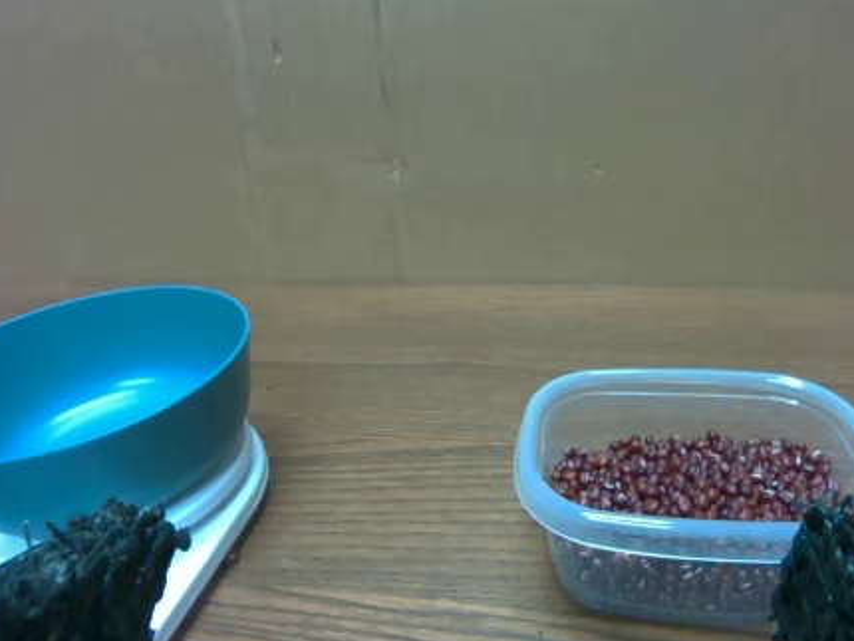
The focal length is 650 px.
The distance separating the scale at pixel <217, 507> from the fingertips is 28.4cm.
Ignoring sideways offset, the bowl at pixel <76, 411> is ahead of the fingertips along the approach axis by 24.7cm.
With the gripper as reference, the bowl at pixel <76, 411> sits to the left.
